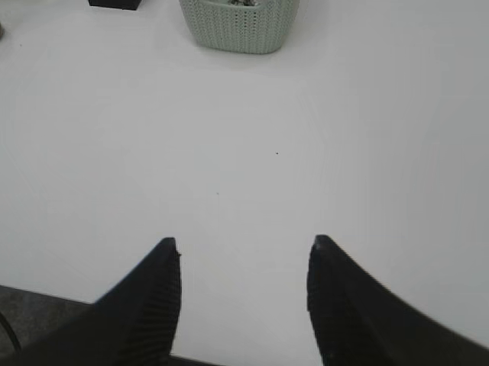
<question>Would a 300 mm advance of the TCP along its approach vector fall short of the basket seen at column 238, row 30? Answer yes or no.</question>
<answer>Yes.</answer>
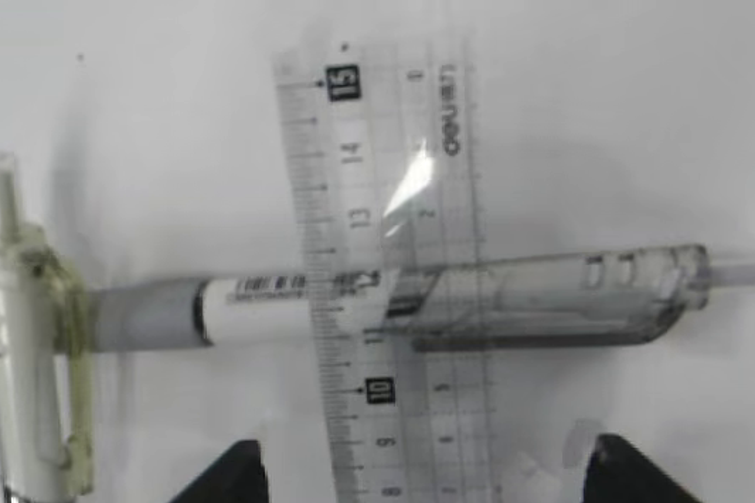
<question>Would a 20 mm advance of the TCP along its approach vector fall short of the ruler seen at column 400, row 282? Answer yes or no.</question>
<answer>No.</answer>
